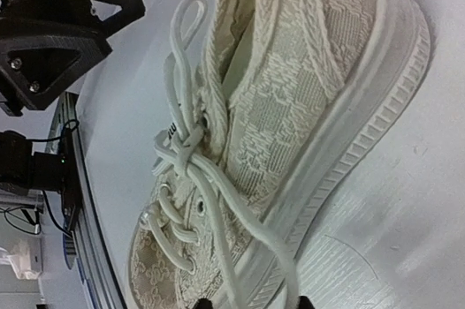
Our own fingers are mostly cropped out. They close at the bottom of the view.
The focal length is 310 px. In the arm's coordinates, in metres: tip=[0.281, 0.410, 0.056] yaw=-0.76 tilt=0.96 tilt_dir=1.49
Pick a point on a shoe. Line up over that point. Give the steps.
Shoe: pixel (316, 48)
Where the gripper would land: (261, 306)
Offset right in the image ≈ 0.030 m
Offset up in the image ≈ 0.081 m
Image right, in the arm's axes = (cos(yaw), sin(yaw)) = (cos(-0.76), sin(-0.76)) = (0.725, -0.689)
Image up, in the arm's axes = (-sin(yaw), cos(yaw)) = (0.689, 0.725)
Move = offset right · image right + offset up · image up = 0.030 · (0.725, -0.689) + 0.081 · (0.689, 0.725) = (0.078, 0.038) m
Goal = tip + move = (0.281, 0.410) + (0.078, 0.038) = (0.359, 0.448) m
Distance to move = √(0.078² + 0.038²) = 0.087 m
Lined up already (within 0.02 m)? 0.087 ≥ 0.02, so no
